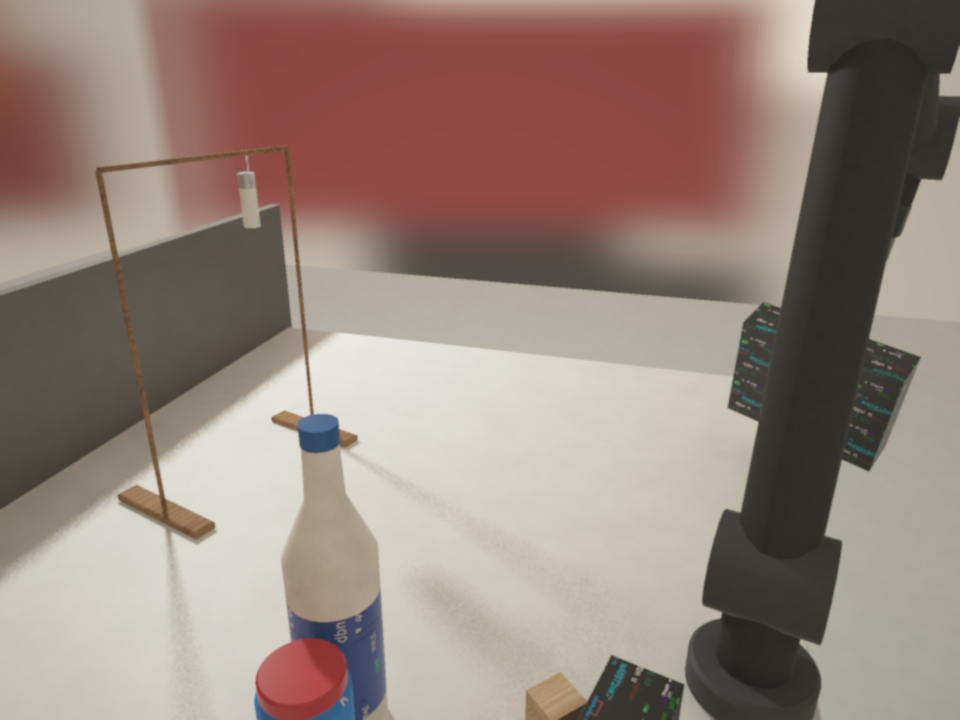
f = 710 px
The camera sees the bottle at (335,569) at a depth of 52.7 centimetres.
In this image, the depth of the battery at (249,199) is roughly 92.1 centimetres.
Along the camera's viewing axis, the spot at (806,551) is 57.9 centimetres out.
The depth of the spot at (314,362) minus the depth of the spot at (187,523) comes out to 51.3 centimetres.
Of the spot at (43,597) and the spot at (768,473), the camera is closer to the spot at (768,473).
